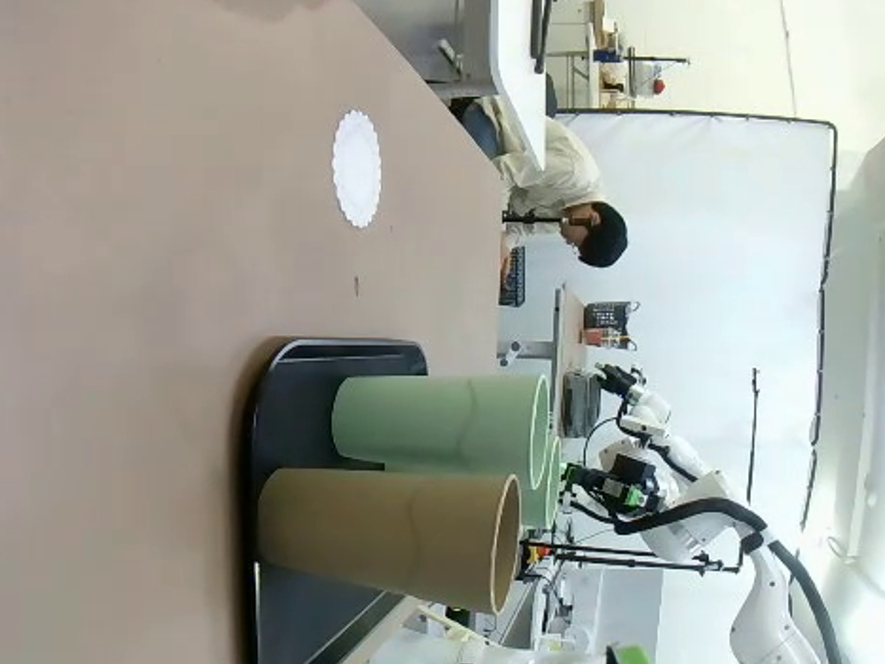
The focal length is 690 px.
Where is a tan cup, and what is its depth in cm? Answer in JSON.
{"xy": [427, 535], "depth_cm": 38.5}
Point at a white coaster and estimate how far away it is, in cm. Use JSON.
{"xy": [355, 150], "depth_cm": 52.5}
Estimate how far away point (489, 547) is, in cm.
37.2
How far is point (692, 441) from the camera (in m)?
3.518
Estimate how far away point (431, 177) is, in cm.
72.1
